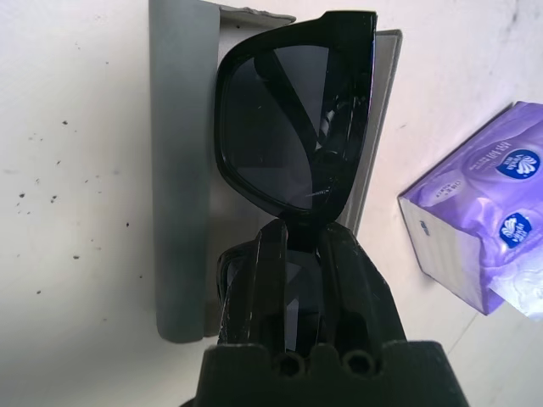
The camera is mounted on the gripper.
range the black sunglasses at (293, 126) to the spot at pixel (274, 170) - 1.7 centimeters
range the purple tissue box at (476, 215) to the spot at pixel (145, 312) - 19.4 centimeters
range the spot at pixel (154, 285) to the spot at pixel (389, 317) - 13.3 centimeters
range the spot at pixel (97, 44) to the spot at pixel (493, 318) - 47.1 centimeters
